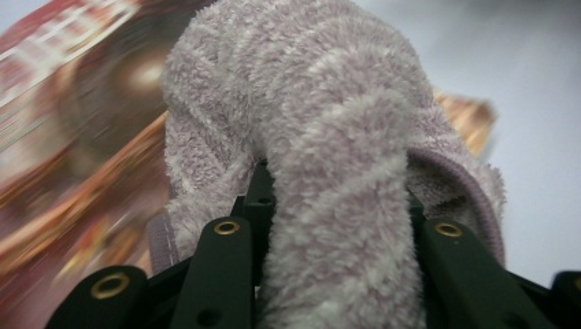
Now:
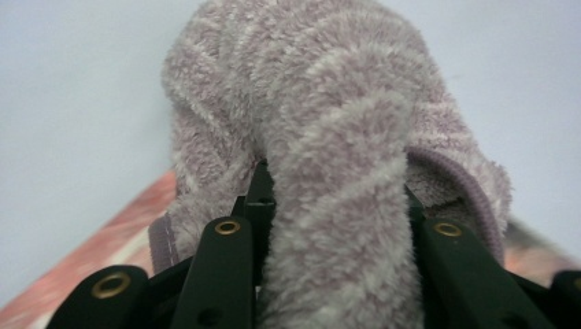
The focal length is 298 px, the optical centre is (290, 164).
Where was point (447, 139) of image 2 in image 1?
moved
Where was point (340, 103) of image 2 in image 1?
moved
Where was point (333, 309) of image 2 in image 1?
moved
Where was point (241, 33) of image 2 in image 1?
moved
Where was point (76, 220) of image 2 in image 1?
out of view
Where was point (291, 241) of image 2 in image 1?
moved
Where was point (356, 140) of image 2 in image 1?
moved
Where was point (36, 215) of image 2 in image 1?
out of view
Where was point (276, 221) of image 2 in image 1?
on the gripper
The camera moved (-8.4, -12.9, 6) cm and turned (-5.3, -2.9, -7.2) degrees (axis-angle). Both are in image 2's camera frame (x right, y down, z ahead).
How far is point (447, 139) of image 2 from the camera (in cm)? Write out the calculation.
Match in image 1: it moved, so can't triangulate
Depth by eye ~ 9.0 cm
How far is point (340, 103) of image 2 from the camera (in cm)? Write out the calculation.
Match in image 1: it moved, so can't triangulate
Depth by eye ~ 7.2 cm
